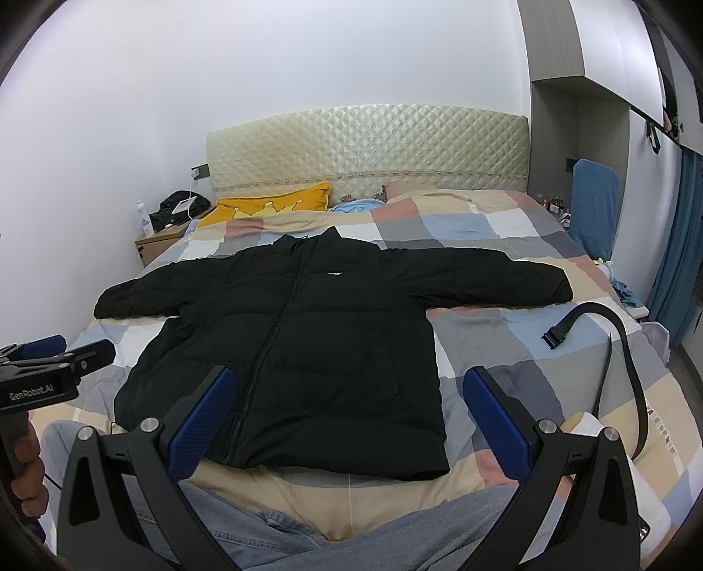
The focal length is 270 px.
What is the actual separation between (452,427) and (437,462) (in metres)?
0.08

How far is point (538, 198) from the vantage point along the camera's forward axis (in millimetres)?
1193

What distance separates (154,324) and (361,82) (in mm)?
1355

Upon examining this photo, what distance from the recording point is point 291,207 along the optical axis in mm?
1095

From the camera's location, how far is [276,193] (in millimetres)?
1302

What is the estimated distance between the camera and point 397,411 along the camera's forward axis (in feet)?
1.08

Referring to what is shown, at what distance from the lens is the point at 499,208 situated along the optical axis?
3.084 feet

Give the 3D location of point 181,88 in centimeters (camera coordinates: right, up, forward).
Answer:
(-102.6, 122.8, 107.0)

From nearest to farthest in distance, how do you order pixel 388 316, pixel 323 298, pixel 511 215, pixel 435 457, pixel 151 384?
pixel 435 457 → pixel 151 384 → pixel 388 316 → pixel 323 298 → pixel 511 215

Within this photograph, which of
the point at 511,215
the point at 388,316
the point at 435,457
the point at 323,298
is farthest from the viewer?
the point at 511,215

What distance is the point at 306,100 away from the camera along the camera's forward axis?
1.13 meters

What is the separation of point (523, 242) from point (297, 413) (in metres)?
0.90

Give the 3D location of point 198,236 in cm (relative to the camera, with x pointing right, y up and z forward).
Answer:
(-66.9, 23.0, 105.6)

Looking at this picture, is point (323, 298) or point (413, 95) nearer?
point (323, 298)

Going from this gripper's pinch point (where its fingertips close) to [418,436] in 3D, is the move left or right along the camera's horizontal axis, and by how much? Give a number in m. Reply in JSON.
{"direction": "right", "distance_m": 0.087}

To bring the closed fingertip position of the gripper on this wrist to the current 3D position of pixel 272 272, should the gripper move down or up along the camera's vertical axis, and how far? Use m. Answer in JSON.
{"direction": "up", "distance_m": 0.080}

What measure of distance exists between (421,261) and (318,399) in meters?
0.43

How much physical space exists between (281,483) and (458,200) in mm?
1077

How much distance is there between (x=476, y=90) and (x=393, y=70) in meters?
0.44

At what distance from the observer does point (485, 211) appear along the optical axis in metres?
0.95

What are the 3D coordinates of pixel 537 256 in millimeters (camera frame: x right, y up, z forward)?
(623, 107, 729)

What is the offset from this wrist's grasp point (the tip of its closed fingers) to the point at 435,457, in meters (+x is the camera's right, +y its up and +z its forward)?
(0.102, -0.166, 0.135)

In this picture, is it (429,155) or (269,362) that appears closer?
(269,362)

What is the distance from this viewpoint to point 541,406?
1.051ft

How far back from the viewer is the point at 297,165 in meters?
1.25

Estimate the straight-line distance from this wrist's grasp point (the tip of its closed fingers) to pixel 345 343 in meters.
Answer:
0.32

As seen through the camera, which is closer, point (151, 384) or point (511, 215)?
point (151, 384)
